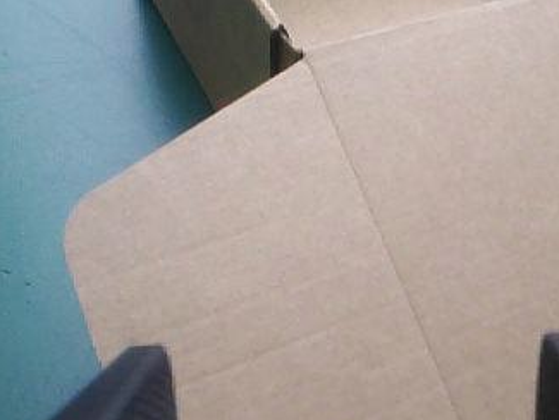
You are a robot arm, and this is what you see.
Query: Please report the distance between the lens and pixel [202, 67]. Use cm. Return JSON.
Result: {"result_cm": 36.7}
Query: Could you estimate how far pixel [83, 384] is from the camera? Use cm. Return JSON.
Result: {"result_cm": 29.6}
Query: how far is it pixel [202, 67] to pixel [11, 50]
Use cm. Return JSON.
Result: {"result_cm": 8.9}
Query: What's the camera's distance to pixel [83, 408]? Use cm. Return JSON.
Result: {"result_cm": 10.0}
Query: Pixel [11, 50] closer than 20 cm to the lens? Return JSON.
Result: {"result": false}
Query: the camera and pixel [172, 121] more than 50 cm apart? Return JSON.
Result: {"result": false}
